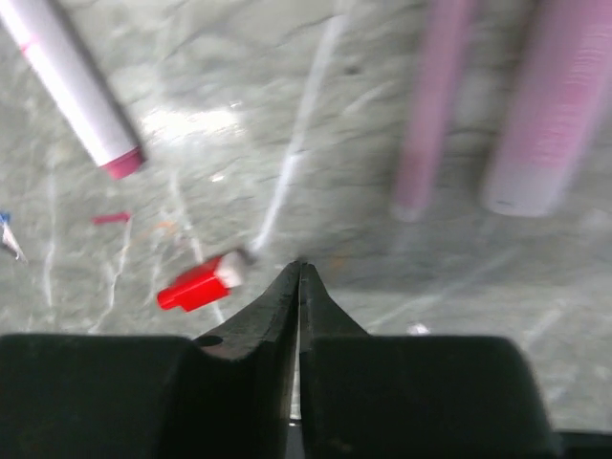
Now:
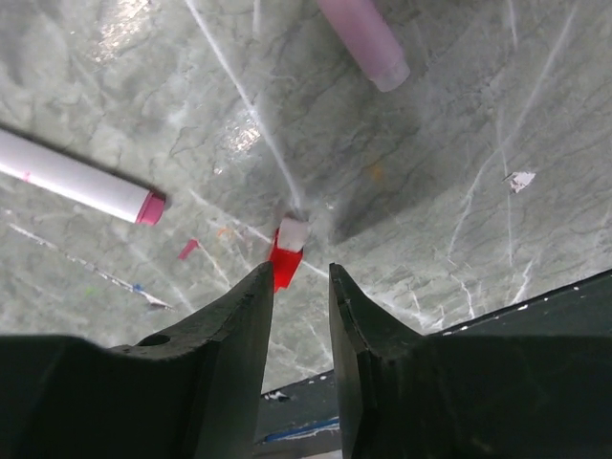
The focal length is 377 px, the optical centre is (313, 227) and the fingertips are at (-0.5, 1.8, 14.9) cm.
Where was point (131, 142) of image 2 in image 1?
[160, 100]
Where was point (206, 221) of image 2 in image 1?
[159, 207]
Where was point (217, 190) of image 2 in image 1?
[197, 191]
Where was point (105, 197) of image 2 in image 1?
[94, 123]
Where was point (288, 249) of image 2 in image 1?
[221, 280]
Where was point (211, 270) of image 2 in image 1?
[115, 251]
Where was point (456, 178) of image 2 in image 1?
[381, 303]
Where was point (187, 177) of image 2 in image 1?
[182, 163]
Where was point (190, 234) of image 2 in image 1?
[130, 208]
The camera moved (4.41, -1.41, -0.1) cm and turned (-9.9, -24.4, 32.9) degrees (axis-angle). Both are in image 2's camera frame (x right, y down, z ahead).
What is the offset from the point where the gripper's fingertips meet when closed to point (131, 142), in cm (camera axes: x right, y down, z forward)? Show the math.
Same point in image 1: (160, 100)
Lens distortion: small
Corrected for the turn = (160, 100) rotated by (9.9, 24.4, -32.9) degrees = (258, 101)
Disparity in x = 258 - 131 = 127 px
Pixels from centre = 258 - 313 = -55 px
Depth = (focal length * move right - pixels from centre * move ahead) / disparity = (377 * 4.41 - (-55) * (-0.1)) / 127 = (1662.57 - 5.5) / 127 = 1657.07 / 127 = 13.0 cm
Right of the camera = (x - centre x) * depth / focal length = (131 - 313) * 13.0 / 377 = -6.3 cm
Down from the camera = (y - centre y) * depth / focal length = (142 - 227) * 13.0 / 377 = -2.9 cm
Offset = (right, down, depth) - fingertips = (-6.3, -2.9, 13.0) - (-0.5, 1.8, 14.9) = (-5.8, -4.7, -1.9) cm
Between the fingers? no
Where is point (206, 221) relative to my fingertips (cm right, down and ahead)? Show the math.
Same point in image 1: (159, 207)
Lens distortion: small
Corrected for the turn = (159, 207) rotated by (9.9, 24.4, -32.9) degrees = (314, 185)
Disparity in x = 314 - 206 = 108 px
Pixels from centre = 314 - 313 = 1 px
Depth = (focal length * move right - pixels from centre * move ahead) / disparity = (377 * 4.41 - 1 * (-0.1)) / 108 = (1662.57 - (-0.1)) / 108 = 1662.67 / 108 = 15.4 cm
Right of the camera = (x - centre x) * depth / focal length = (206 - 313) * 15.4 / 377 = -4.4 cm
Down from the camera = (y - centre y) * depth / focal length = (221 - 227) * 15.4 / 377 = -0.2 cm
Offset = (right, down, depth) - fingertips = (-4.4, -0.2, 15.4) - (-0.5, 1.8, 14.9) = (-3.9, -2.0, 0.5) cm
Between the fingers? no
